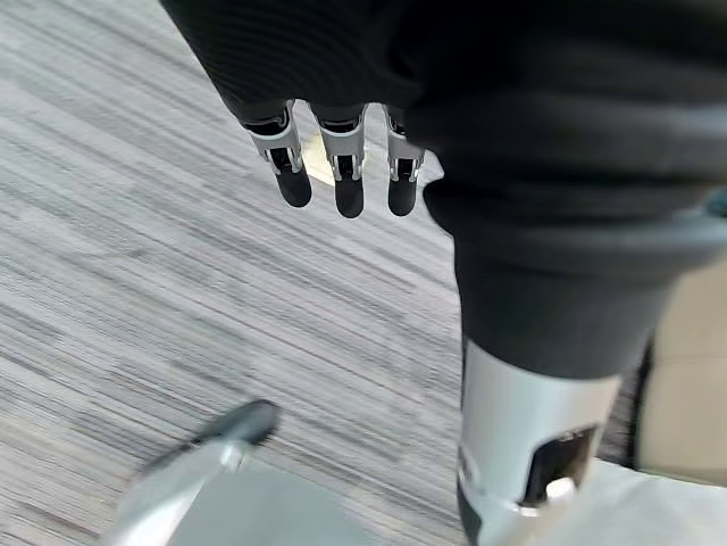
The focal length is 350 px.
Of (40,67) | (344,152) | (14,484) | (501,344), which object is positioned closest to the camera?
(501,344)

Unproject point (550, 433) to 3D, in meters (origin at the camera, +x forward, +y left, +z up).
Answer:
(0.067, -0.034, -0.026)

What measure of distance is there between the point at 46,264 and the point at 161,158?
247 mm

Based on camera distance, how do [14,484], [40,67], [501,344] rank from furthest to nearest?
1. [40,67]
2. [14,484]
3. [501,344]

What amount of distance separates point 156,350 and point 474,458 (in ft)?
1.96

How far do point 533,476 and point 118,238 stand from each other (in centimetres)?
68.5

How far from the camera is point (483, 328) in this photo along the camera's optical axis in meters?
0.07

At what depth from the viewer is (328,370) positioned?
607 millimetres

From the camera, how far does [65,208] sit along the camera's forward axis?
57.2 cm

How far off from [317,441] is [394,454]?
13.4 cm

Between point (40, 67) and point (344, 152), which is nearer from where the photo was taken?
point (344, 152)

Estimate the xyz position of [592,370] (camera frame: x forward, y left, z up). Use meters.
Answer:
(0.061, -0.038, -0.013)

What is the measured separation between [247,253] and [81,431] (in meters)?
0.35

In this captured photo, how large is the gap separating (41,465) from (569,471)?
26.77 inches

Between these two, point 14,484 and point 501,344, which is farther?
point 14,484

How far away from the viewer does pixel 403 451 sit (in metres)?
0.61

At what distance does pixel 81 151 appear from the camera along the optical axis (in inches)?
23.63

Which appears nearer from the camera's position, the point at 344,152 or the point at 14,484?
the point at 344,152

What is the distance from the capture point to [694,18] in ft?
0.12

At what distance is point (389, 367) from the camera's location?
0.64m

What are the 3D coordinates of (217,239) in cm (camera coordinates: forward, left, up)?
(61.3, 26.5, 9.3)

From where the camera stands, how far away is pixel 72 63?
0.64 m

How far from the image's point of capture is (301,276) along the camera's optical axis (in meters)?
0.63
